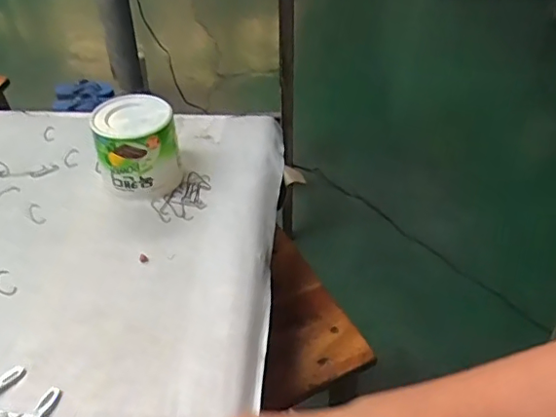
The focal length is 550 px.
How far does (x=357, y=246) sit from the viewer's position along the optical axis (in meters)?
1.793

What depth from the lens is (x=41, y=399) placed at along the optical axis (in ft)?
1.526

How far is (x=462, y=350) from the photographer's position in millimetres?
1589

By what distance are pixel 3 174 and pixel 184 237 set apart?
273 millimetres

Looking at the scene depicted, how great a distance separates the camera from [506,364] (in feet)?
1.202

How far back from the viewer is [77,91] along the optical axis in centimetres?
247.4

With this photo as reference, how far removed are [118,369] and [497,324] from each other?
1.408 metres

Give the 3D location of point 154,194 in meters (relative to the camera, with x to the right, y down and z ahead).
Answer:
(-0.148, -0.017, 0.668)

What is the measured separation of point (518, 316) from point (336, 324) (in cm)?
114.1

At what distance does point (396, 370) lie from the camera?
1.561m

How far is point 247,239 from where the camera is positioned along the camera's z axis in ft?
2.003

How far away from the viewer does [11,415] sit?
0.455 m

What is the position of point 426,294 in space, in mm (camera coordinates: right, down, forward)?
(454, 263, 1678)

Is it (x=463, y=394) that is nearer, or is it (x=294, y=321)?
(x=463, y=394)

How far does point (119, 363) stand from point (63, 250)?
0.550 feet

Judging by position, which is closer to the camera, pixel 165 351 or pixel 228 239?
pixel 165 351

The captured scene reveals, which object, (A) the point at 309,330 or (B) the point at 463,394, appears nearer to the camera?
(B) the point at 463,394

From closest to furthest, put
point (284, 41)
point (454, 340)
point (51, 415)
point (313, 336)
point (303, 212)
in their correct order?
point (51, 415), point (313, 336), point (284, 41), point (454, 340), point (303, 212)

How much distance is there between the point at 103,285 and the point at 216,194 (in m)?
0.177

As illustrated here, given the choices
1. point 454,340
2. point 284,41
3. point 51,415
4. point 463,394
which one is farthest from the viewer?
point 454,340

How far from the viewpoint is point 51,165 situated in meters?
0.725

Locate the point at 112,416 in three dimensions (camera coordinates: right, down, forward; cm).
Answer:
(-13.7, 17.2, 46.2)

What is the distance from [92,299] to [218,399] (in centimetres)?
17.4
